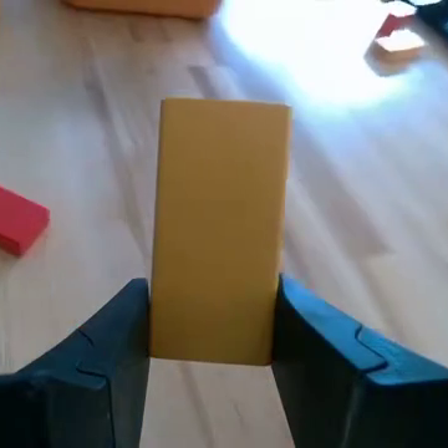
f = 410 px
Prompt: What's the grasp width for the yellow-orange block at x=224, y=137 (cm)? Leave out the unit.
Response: 2.9

